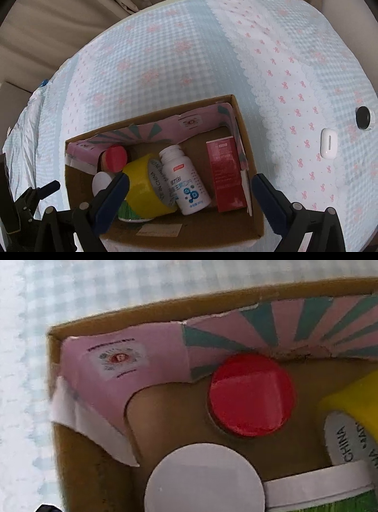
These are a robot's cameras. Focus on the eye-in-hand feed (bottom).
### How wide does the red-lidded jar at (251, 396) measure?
5.2cm

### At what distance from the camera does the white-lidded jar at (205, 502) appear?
18.8cm

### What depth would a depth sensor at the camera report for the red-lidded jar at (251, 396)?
20.3cm

